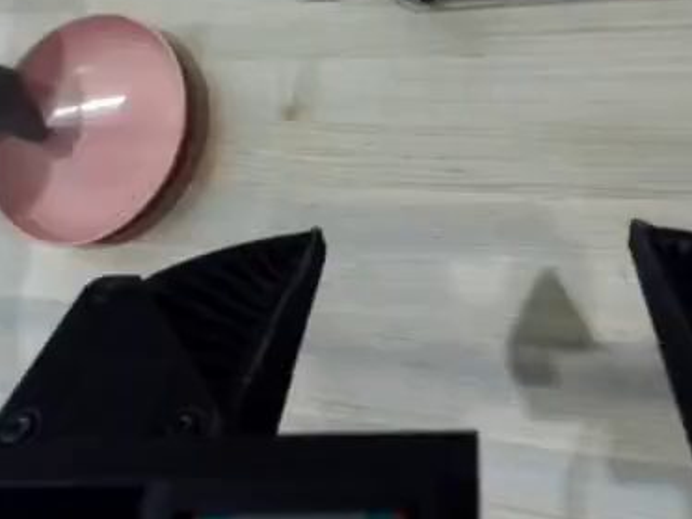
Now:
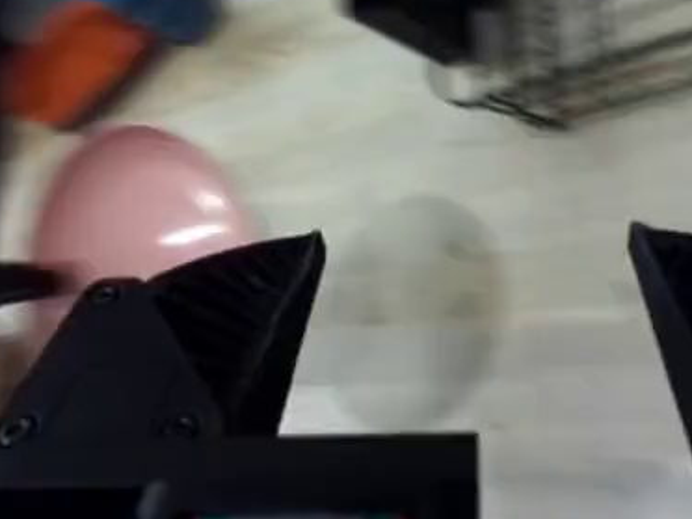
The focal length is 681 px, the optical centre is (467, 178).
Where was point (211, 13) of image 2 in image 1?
out of view
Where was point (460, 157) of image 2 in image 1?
[317, 15]
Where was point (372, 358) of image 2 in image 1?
[186, 221]
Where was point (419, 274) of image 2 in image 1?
[253, 137]
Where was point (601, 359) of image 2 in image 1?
[441, 248]
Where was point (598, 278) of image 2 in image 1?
[450, 167]
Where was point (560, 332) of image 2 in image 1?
[403, 216]
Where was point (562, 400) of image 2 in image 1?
[395, 285]
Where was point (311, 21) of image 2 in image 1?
out of view
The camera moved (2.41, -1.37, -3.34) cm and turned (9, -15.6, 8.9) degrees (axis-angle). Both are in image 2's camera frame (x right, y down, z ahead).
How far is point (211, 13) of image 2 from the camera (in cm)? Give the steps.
Match in image 1: out of view, so can't triangulate
Depth by eye ≈ 79.0 cm
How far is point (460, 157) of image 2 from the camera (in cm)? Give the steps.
Match in image 1: (317, 15)
Lens distortion: small
Without the rotation = (317, 15) rotated by (-9, 15.6, -8.9) degrees = (492, 137)
Disparity in x = 492 − 460 = 32 px
Pixels from centre = 492 − 467 = 25 px
Depth = (focal length × move right − pixels from centre × move ahead) ÷ disparity = (681 × 2.41 − 25 × (-3.34)) ÷ 32 = (1641.21 − (-83.5)) ÷ 32 = 1724.71 ÷ 32 = 53.9 cm
